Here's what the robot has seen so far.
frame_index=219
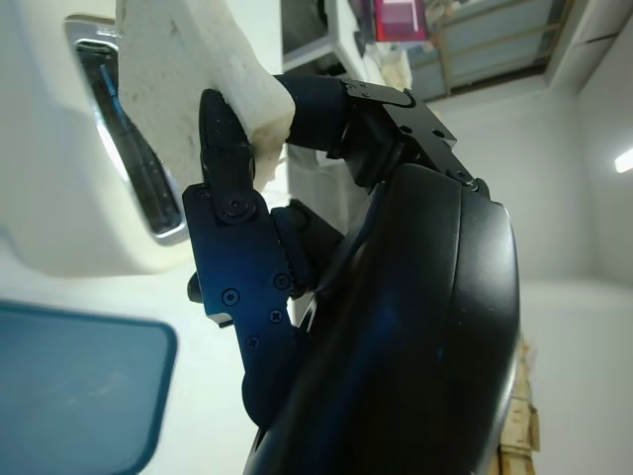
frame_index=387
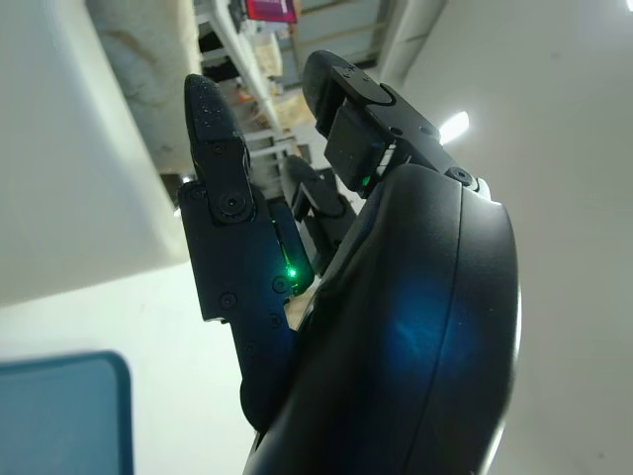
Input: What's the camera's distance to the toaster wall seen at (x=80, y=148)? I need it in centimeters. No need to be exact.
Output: Approximately 11 cm
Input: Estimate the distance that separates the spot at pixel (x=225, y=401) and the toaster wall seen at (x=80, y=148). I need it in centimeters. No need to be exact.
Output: Approximately 50 cm
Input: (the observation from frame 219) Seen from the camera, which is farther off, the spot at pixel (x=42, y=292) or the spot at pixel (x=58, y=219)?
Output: The spot at pixel (x=42, y=292)
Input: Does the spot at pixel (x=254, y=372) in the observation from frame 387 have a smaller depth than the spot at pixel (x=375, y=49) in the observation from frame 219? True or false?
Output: True
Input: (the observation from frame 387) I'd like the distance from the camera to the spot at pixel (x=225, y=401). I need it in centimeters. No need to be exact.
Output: Approximately 50 cm
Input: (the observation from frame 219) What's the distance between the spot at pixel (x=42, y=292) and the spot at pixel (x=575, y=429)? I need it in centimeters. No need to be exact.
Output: Approximately 390 cm
